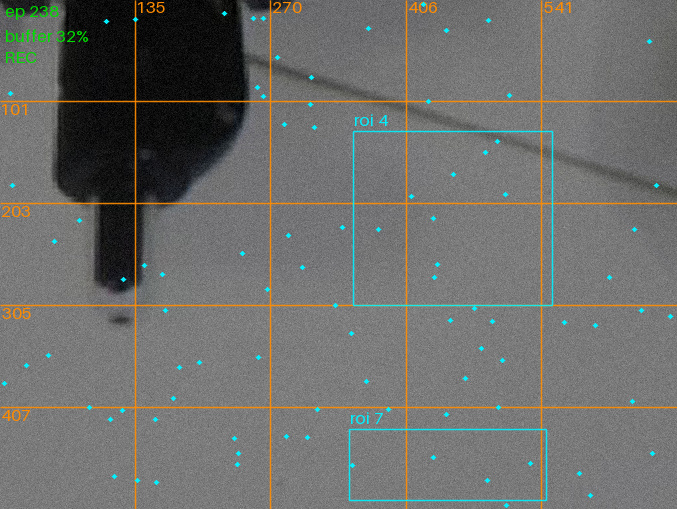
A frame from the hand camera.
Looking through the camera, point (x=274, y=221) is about 42.6 centimetres away.
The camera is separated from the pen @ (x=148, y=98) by 10.0 centimetres.
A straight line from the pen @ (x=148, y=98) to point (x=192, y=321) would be 35.0 centimetres long.
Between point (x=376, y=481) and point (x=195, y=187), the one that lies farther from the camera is point (x=376, y=481).
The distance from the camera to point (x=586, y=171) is 43.3 centimetres.
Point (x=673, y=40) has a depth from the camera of 40.9 centimetres.
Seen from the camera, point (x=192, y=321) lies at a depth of 44.7 centimetres.
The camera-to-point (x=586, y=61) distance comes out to 40.8 centimetres.
